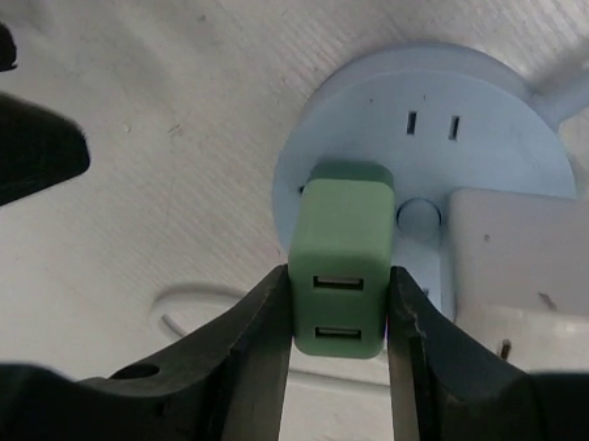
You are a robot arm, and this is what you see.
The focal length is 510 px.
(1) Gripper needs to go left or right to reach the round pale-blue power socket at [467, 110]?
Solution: right
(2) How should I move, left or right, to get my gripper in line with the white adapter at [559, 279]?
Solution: right
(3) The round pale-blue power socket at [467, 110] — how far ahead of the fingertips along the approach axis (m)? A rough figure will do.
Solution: 0.04
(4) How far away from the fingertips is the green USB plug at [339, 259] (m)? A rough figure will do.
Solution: 0.02
